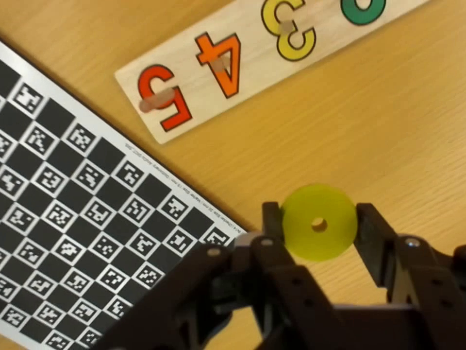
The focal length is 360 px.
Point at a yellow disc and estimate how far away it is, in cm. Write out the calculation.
Location: (318, 209)
Edges: (317, 184), (321, 260)
Span in the image = √((321 - 317)² + (260 - 184)²) = 76 px
Real span ≈ 3.5 cm
Distance = focal length · real span / span in the image = 360 · 3.5 / 76 = 16.6 cm
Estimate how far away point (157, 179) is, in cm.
25.7
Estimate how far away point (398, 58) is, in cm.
23.0
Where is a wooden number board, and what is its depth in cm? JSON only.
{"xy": [262, 38], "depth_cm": 21.8}
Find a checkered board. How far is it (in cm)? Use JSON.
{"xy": [74, 220], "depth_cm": 26.4}
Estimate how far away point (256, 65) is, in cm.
22.3
